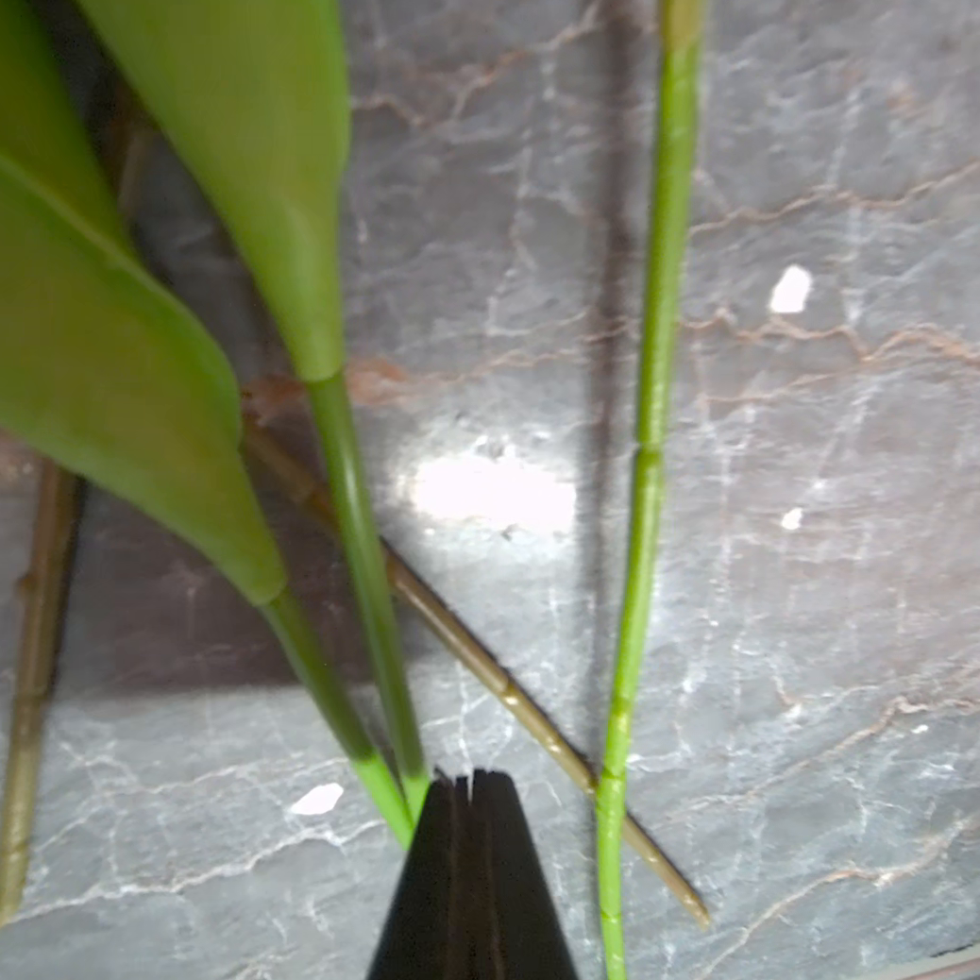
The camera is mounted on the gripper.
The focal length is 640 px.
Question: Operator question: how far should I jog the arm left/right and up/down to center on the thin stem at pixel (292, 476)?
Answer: left by 0.025 metres, then up by 0.044 metres

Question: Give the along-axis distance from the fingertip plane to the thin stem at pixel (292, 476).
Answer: approx. 0.016 metres

